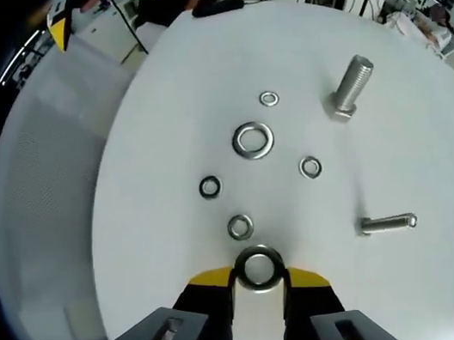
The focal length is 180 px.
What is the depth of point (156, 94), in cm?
17.4
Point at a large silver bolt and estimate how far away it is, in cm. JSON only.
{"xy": [359, 69], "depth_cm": 9.5}
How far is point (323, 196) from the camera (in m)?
0.14
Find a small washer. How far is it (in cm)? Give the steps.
Position in the image: (239, 218)
Endpoints: (227, 227), (253, 227)
Size in the image = 253 - 227 = 26 px
Real size: about 1.9 cm
Distance from the camera = focal length * real size / size in the image = 180 * 1.9 / 26 = 13.2 cm
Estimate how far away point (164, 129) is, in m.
0.16
